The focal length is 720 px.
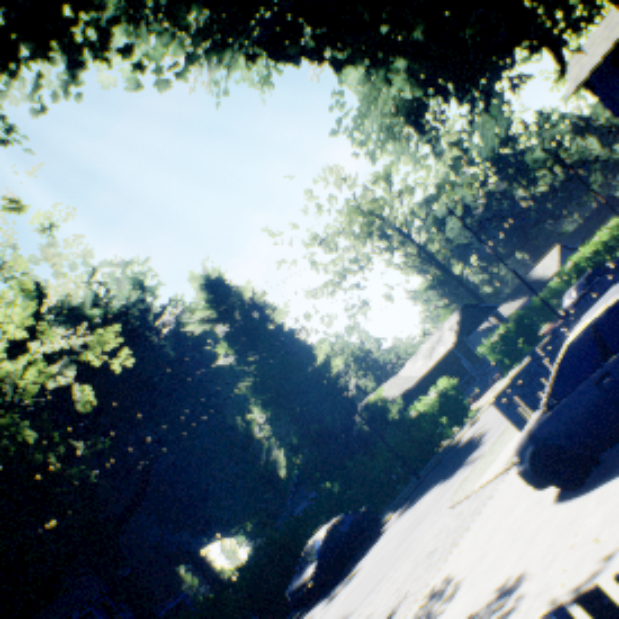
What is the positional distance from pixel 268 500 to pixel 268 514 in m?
4.57

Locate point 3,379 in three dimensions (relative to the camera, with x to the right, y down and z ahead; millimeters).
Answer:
(-11504, 2702, 27654)

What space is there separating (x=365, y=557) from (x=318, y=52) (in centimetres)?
1620

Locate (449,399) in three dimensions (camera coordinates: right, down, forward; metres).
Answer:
(8.45, 5.49, 42.77)

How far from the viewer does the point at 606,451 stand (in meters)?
9.92

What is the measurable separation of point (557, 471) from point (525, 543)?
3.55 ft

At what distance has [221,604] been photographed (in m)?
26.8

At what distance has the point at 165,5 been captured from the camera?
16558mm

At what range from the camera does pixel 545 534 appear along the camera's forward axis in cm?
887

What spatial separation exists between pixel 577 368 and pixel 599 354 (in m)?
0.39

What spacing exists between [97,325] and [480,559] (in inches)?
1893

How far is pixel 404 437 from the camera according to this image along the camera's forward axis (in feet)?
126

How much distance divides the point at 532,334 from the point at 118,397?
3078cm

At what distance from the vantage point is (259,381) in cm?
4270

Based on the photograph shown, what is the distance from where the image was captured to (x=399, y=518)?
25953 mm

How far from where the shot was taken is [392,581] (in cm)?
1499

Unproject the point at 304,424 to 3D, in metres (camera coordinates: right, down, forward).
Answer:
(-0.21, 6.94, 42.76)

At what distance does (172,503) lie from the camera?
63.7 m
